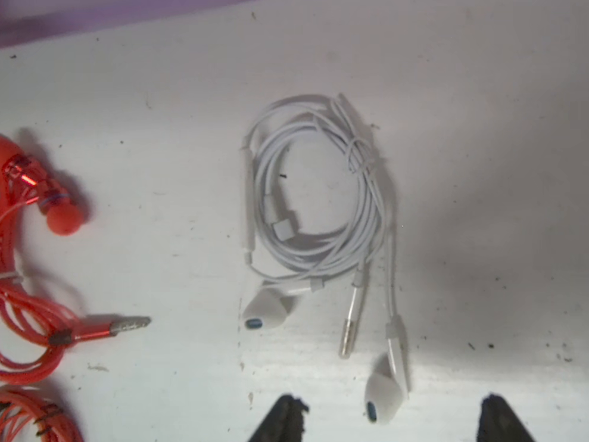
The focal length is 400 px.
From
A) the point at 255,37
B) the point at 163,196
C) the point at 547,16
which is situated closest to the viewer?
the point at 547,16

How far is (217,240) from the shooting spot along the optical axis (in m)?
0.17

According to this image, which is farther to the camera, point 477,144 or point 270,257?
point 270,257

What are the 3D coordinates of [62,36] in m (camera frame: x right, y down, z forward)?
(-0.093, -0.073, 0.187)

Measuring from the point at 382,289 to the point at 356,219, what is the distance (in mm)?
26

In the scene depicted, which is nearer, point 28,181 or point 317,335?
point 317,335

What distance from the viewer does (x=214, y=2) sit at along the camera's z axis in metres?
0.16

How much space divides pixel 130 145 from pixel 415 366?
13.9 centimetres

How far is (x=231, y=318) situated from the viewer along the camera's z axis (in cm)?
17.0

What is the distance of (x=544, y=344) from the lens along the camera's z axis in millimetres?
127

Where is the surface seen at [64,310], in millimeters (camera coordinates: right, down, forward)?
(-91, 33, 193)

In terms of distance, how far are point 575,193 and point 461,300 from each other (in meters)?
0.05

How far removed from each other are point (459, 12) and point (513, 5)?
0.060 feet

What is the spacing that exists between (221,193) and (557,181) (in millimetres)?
125

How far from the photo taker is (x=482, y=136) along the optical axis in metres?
0.13

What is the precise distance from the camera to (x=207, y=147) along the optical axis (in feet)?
0.55

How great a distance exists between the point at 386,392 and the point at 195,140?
11.5 cm

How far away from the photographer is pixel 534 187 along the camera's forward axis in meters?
0.12

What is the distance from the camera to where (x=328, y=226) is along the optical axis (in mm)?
152

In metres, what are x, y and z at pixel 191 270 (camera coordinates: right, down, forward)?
(-0.038, 0.017, 0.175)

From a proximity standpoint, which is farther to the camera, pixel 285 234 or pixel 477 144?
pixel 285 234

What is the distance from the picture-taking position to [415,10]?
0.13m

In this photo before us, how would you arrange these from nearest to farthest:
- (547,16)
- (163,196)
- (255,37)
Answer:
1. (547,16)
2. (255,37)
3. (163,196)
